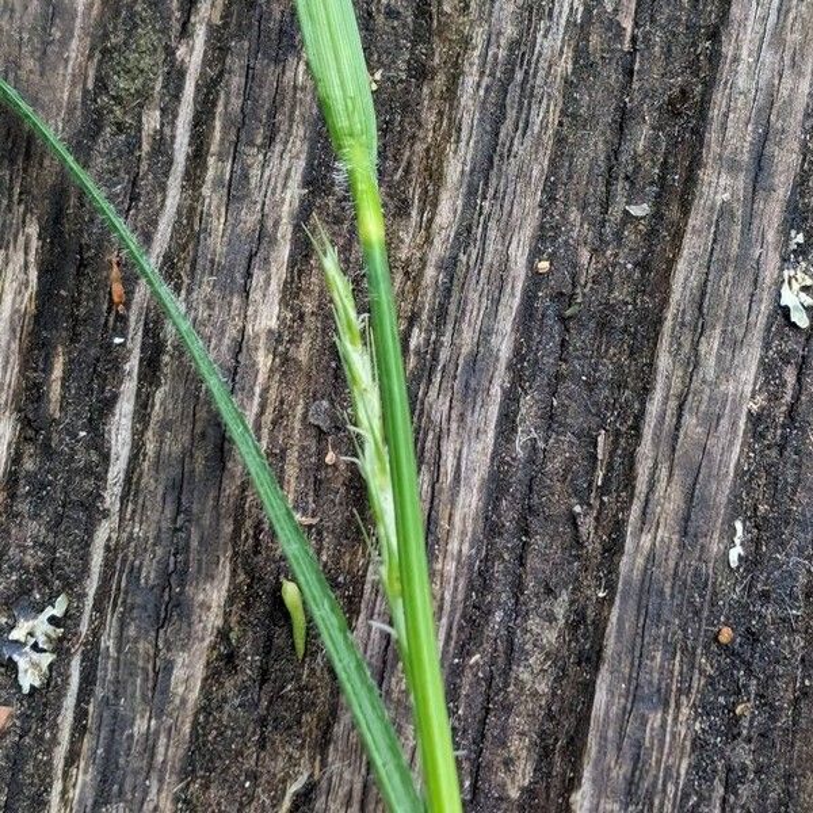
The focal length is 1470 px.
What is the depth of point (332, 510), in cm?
11.4
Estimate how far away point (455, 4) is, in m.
0.118
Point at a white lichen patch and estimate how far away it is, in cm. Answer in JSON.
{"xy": [797, 296], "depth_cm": 11.7}
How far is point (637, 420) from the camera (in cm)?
11.6
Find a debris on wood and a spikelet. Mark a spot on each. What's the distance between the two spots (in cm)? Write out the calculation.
Debris on wood: at (296, 615), depth ≈ 11.2 cm
Spikelet: at (366, 422), depth ≈ 9.3 cm
Gap across the image ≈ 1.6 cm
Depth gap = 11.2 - 9.3 = 1.9 cm
Distance = sqrt(gap across the image^2 + depth gap^2) = sqrt(1.6^2 + 1.9^2) = 2.5 cm
